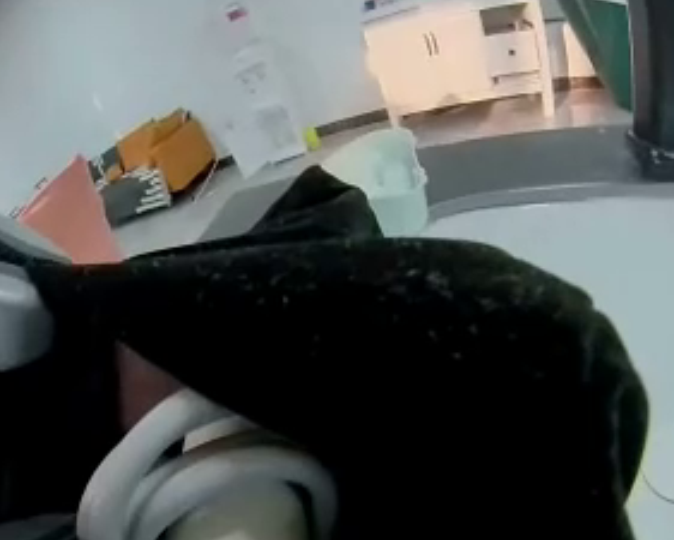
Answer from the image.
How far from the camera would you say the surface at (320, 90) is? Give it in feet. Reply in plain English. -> Looks like 9.0 feet.
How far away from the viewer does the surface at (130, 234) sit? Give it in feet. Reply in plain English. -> It's about 9.0 feet away.
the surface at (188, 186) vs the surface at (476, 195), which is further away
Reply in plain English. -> The surface at (188, 186), I'd say.
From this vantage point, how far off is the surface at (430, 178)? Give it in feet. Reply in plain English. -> The camera is 1.0 feet from the surface at (430, 178).
